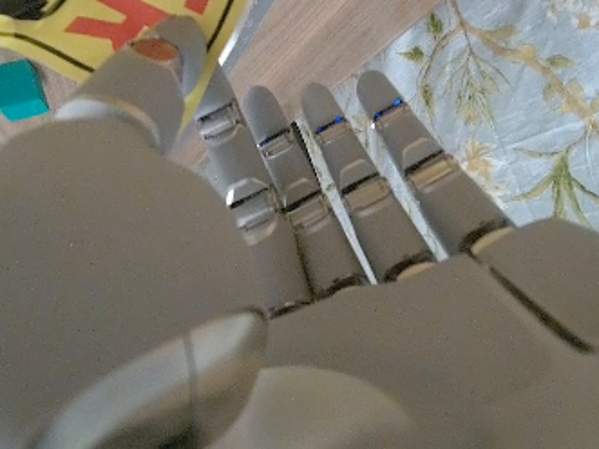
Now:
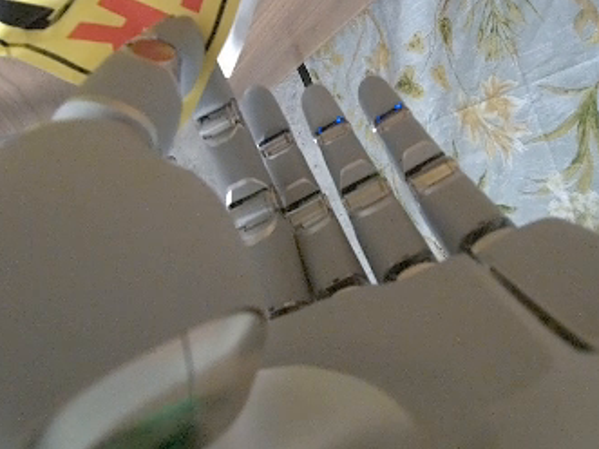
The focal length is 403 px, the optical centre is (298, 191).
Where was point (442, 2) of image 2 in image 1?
[423, 71]
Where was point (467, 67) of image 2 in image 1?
[449, 130]
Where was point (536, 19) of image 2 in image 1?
[509, 89]
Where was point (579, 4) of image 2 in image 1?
[547, 78]
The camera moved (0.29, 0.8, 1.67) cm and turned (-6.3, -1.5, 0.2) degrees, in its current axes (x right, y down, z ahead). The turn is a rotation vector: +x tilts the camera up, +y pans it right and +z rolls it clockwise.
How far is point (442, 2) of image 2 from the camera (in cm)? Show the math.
Same point in image 1: (423, 71)
Lens distortion: small, but non-square pixels can throw off triangulation
Depth by eye ≈ 48.9 cm
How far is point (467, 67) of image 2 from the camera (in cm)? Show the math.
Same point in image 1: (449, 130)
Lens distortion: small, but non-square pixels can throw off triangulation
Depth by eye ≈ 49.2 cm
